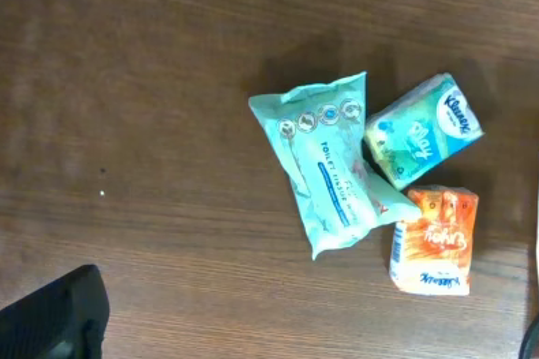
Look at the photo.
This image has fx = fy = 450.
Operator: Looking at the orange packet, how wide is it?
Robot: 0.055 meters.
Operator: So how long's the orange packet?
Robot: 0.078 meters.
Operator: In this picture, how far from the camera is the teal wipes pack at (310, 118)?
Robot: 0.293 meters.
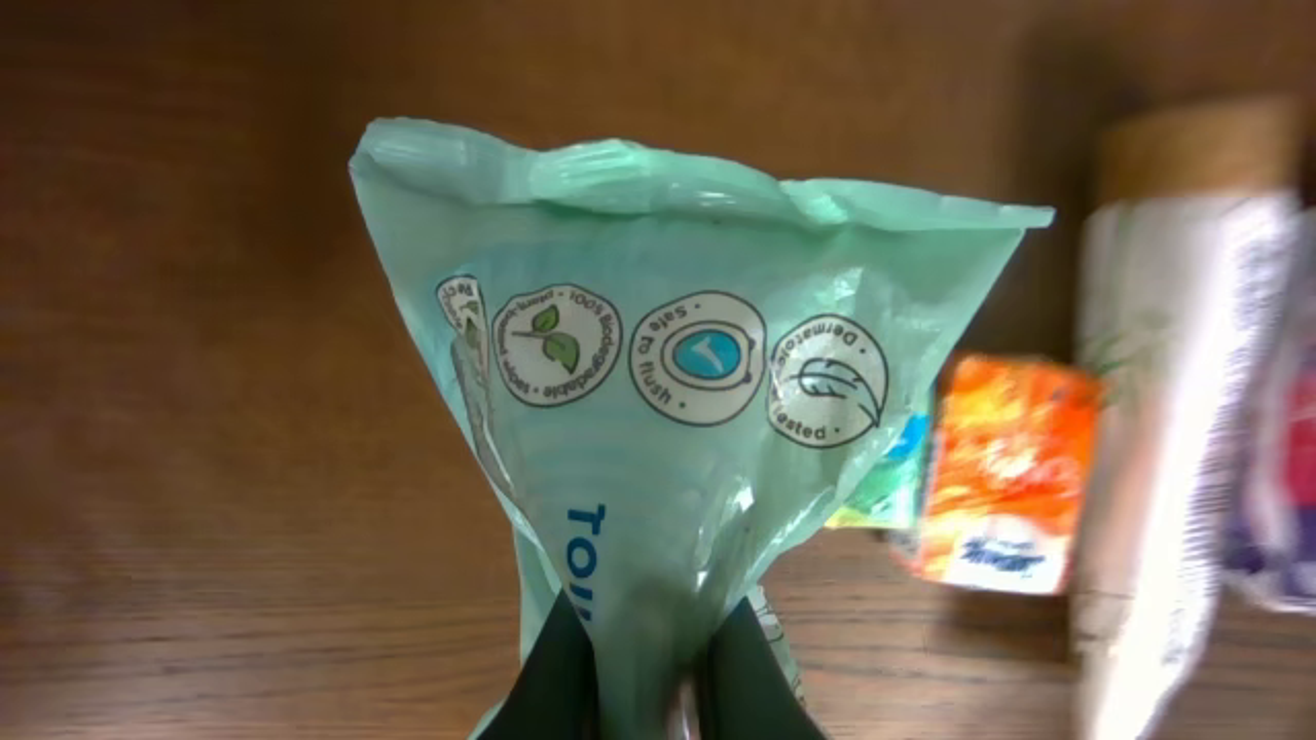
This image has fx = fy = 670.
Operator: In this picture, how far from the camera is the teal wipes pack?
Robot: 0.083 meters.
